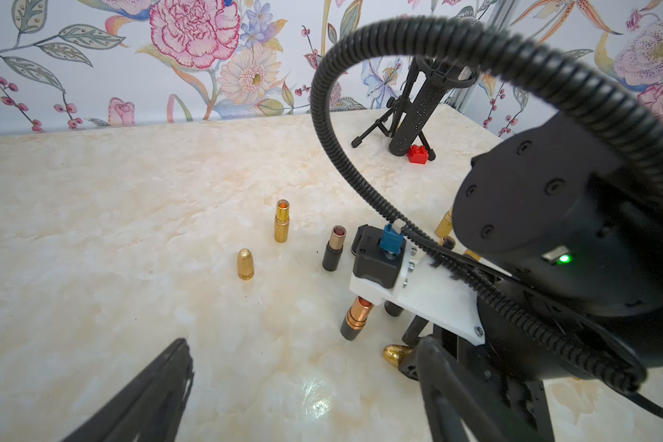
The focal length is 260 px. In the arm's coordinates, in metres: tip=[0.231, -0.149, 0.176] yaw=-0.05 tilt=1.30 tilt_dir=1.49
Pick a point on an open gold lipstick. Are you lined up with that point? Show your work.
Open gold lipstick: at (282, 222)
Spot straight below the gripper: (280, 434)
Offset right in the picture ≈ -0.012 m
Offset up in the picture ≈ 0.189 m
Picture right, in the arm's axes = (cos(yaw), sin(yaw)) = (cos(-0.05), sin(-0.05)) = (0.999, -0.050)
Picture up, in the arm's axes = (-sin(yaw), cos(yaw)) = (0.050, 0.999)
Move = offset right · picture right + offset up · picture up = -0.012 · (0.999, -0.050) + 0.189 · (0.050, 0.999) = (-0.003, 0.189) m
Goal = tip + move = (0.231, -0.149) + (-0.003, 0.189) = (0.228, 0.040) m
Length of the move = √((-0.003)² + 0.189²) = 0.189 m
Lined up (within 0.02 m)? 0.189 ≥ 0.02, so no
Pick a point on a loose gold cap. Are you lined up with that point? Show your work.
Loose gold cap: at (245, 264)
Spot straight below the gripper: (280, 434)
Offset right in the picture ≈ -0.050 m
Offset up in the picture ≈ 0.135 m
Picture right, in the arm's axes = (cos(yaw), sin(yaw)) = (cos(-0.05), sin(-0.05)) = (0.999, -0.050)
Picture up, in the arm's axes = (-sin(yaw), cos(yaw)) = (0.050, 0.999)
Move = offset right · picture right + offset up · picture up = -0.050 · (0.999, -0.050) + 0.135 · (0.050, 0.999) = (-0.043, 0.137) m
Goal = tip + move = (0.231, -0.149) + (-0.043, 0.137) = (0.188, -0.012) m
Length of the move = √((-0.043)² + 0.137²) = 0.144 m
Lined up (within 0.02 m)? 0.144 ≥ 0.02, so no
